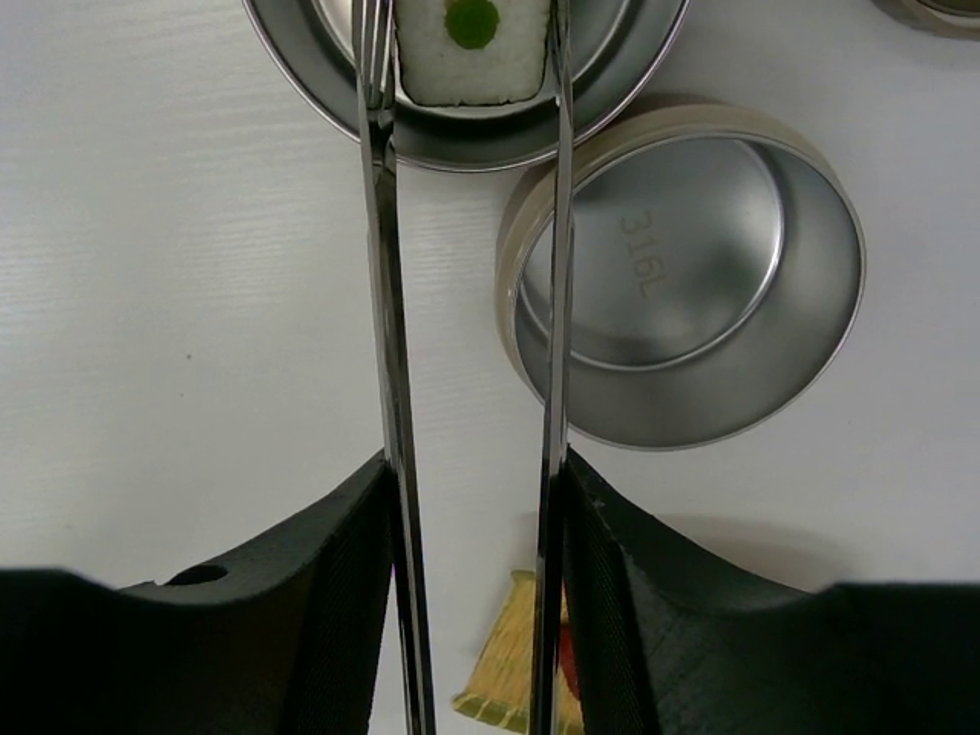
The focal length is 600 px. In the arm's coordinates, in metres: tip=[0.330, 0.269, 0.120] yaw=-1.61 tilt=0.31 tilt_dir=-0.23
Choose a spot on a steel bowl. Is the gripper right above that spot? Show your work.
Steel bowl: pixel (720, 244)
Going straight down, the gripper lands at: (462, 283)
Error right in the image: about 0.095 m
Error up in the image: about 0.019 m
Image right, in the arm's axes = (cos(yaw), sin(yaw)) = (cos(-1.61), sin(-1.61)) = (-0.039, -0.999)
Image up, in the arm's axes = (-sin(yaw), cos(yaw)) = (0.999, -0.039)
Move = error right * image right + error up * image up = 0.095 * (-0.039, -0.999) + 0.019 * (0.999, -0.039) = (0.015, -0.096) m
Target = tip + move = (0.330, 0.269) + (0.015, -0.096) = (0.345, 0.173) m
Length of the move = sqrt(0.015^2 + (-0.096)^2) = 0.097 m
Lined up (within 0.02 m)? 0.097 >= 0.02, so no
